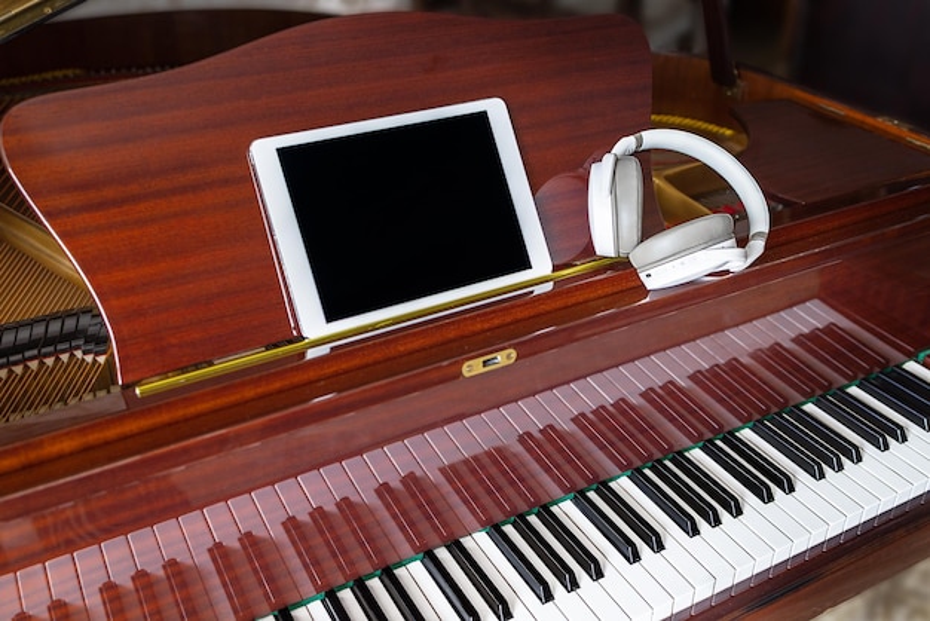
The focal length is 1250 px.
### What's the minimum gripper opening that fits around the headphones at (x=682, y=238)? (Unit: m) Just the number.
0.160

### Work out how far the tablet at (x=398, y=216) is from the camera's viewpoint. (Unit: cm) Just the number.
106.6

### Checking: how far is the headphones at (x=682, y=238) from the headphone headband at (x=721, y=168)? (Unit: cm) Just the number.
10.4

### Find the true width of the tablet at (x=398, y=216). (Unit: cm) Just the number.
22.5

